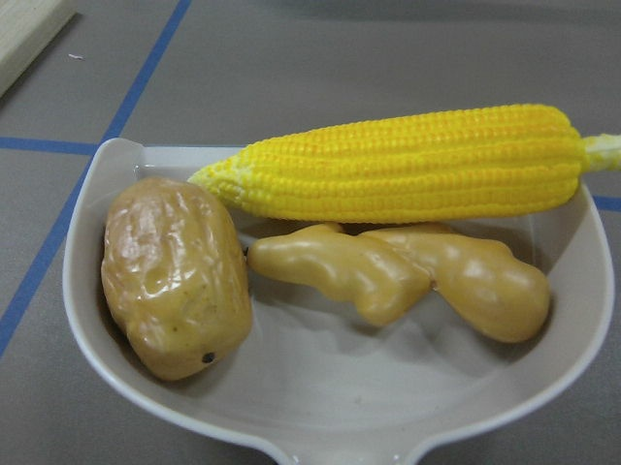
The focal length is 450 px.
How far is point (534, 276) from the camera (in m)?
0.182
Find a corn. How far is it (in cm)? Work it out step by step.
Position in the image: (507, 160)
Opposite edges: (401, 118), (410, 221)
Size in pixels = sqrt((410 - 401)**2 + (221 - 118)**2) = 103 px
True size ~ 4.5 cm
Depth = focal length * true size / size in pixels = 450 * 4.5 / 103 = 19.7 cm
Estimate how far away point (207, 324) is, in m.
0.167
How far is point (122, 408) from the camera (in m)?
0.200
